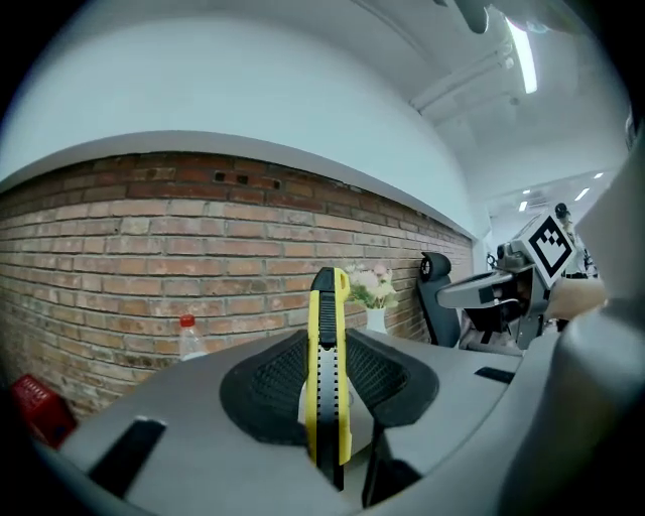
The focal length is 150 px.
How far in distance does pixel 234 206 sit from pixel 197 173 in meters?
0.170

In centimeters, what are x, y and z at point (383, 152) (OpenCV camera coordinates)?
(27.1, -48.0, 58.5)

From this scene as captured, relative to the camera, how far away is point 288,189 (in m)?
0.510

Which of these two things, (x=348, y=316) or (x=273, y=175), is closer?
(x=273, y=175)

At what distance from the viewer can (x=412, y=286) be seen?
2.725 ft

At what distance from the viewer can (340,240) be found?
0.599 meters

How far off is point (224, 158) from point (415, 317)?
1.228 meters

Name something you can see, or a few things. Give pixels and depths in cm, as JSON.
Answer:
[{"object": "knife", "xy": [329, 372], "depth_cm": 9.8}]

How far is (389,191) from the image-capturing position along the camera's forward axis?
649mm

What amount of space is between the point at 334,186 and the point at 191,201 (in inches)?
20.57

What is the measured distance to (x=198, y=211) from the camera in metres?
0.362

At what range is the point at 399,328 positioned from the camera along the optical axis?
74.2 cm

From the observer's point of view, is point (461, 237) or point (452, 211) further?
point (461, 237)

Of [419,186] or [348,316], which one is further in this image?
[419,186]

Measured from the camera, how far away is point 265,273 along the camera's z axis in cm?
45.0

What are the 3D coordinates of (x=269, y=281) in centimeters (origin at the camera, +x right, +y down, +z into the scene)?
(-16.8, 7.4, 45.3)

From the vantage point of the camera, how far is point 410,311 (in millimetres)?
805

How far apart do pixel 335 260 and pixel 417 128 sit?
4.059 feet
